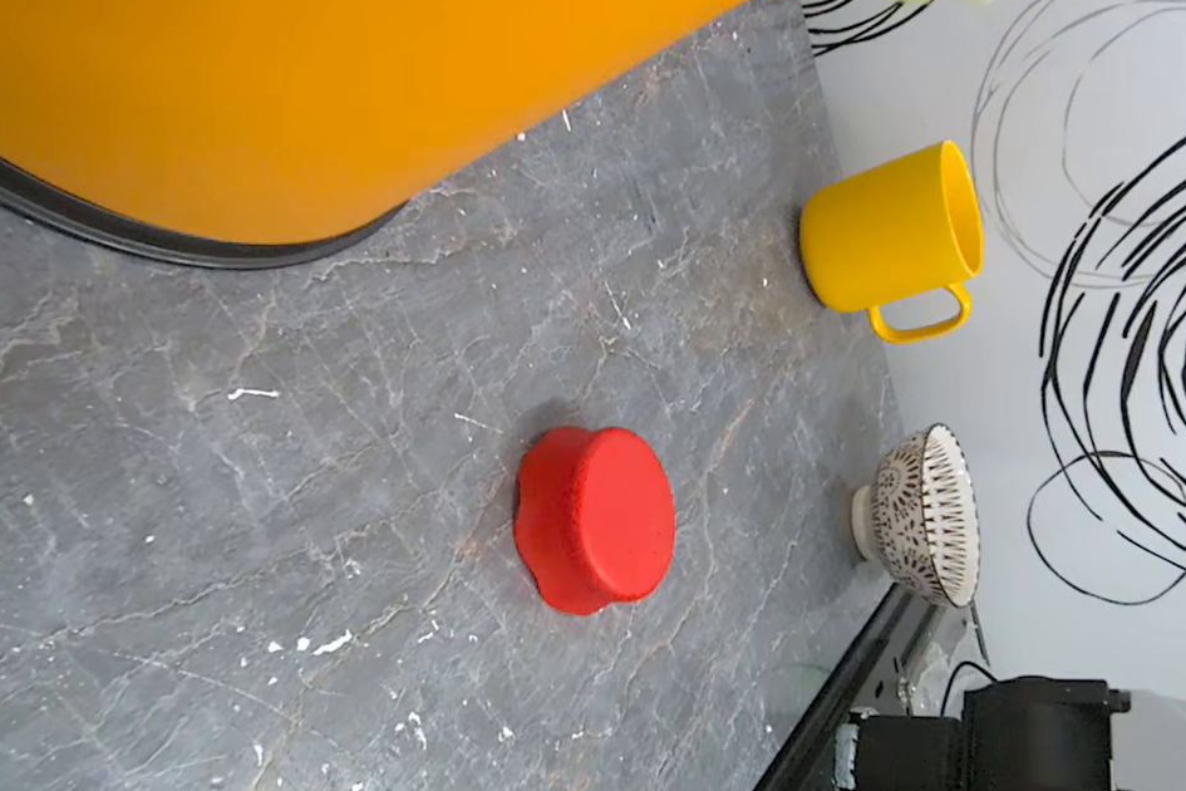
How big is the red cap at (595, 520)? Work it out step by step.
Physical span ≈ 6.5 cm
Edge pixels: (593, 613), (597, 433)
Span in pixels = √((597 - 593)² + (613 - 433)²) = 180 px
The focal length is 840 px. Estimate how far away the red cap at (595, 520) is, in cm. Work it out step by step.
Depth = focal length · physical span / span in pixels = 840 · 6.5 / 180 = 30.3 cm
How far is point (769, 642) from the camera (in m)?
0.467
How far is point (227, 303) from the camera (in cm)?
24.5
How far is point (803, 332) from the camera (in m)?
0.555
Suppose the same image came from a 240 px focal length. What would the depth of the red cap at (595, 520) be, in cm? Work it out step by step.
Depth = focal length · physical span / span in pixels = 240 · 6.5 / 180 = 8.7 cm
